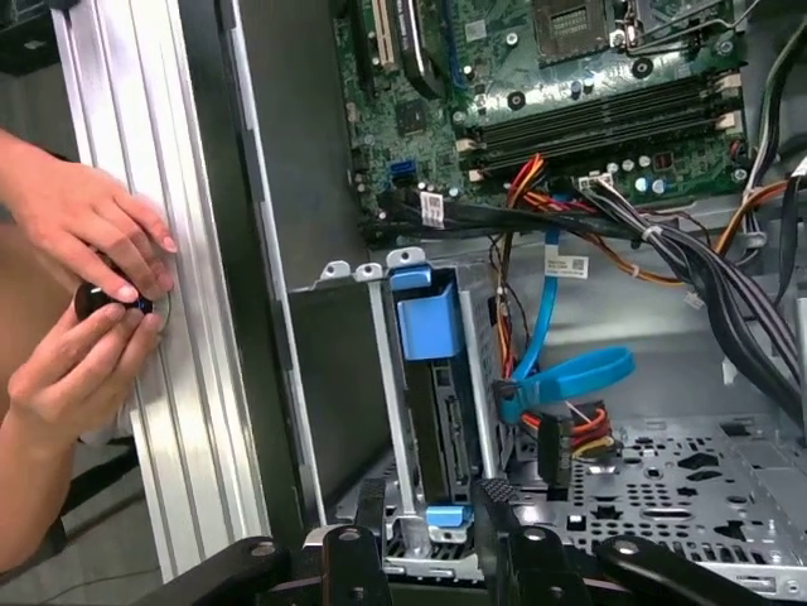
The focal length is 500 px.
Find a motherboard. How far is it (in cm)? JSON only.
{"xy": [618, 89], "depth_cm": 30.3}
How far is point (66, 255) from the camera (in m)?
0.407
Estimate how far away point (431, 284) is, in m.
0.219
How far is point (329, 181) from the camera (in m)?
0.311
